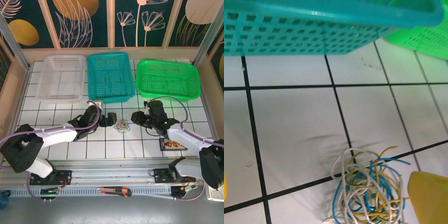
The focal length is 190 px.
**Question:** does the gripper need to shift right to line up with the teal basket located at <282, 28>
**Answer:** Nope.

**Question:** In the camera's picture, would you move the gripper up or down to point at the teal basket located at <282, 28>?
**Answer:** Up.

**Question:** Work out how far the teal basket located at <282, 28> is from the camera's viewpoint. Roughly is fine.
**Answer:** About 0.14 m.

